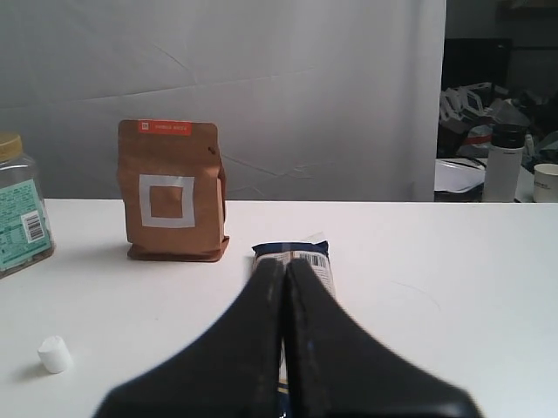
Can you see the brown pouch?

Yes

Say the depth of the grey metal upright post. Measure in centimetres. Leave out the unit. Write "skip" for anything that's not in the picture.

skip

